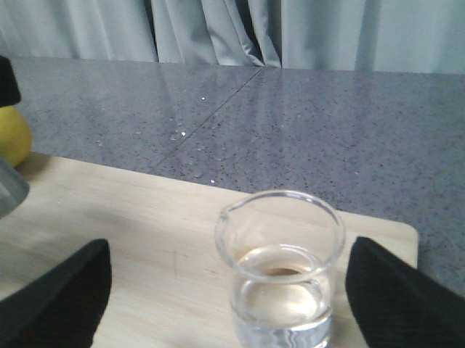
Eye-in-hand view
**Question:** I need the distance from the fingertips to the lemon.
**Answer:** Approx. 261 mm

